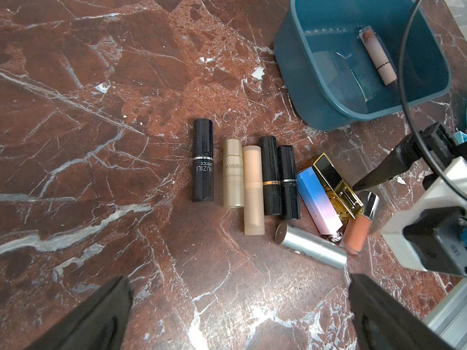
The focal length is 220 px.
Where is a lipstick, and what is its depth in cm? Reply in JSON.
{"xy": [203, 125], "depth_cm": 22.0}
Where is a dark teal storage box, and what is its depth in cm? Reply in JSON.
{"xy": [352, 7], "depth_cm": 32.3}
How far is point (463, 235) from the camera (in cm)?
14.1
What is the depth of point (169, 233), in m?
0.20
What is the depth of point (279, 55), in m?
0.28
